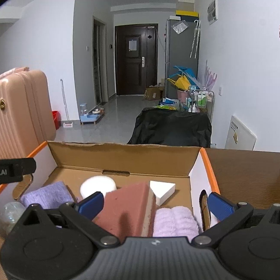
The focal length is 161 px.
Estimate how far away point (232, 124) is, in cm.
120.8
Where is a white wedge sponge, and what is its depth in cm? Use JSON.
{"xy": [162, 189], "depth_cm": 25.6}
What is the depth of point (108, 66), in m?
3.504
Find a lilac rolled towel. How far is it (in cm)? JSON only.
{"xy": [175, 222], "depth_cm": 17.2}
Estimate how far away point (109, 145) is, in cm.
28.8
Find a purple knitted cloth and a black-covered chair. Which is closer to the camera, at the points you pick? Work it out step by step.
Purple knitted cloth: pixel (48, 194), depth ≈ 20.5 cm
Black-covered chair: pixel (171, 127), depth ≈ 104.7 cm
Comparison: 20.5 < 104.7
Closer to the camera: purple knitted cloth
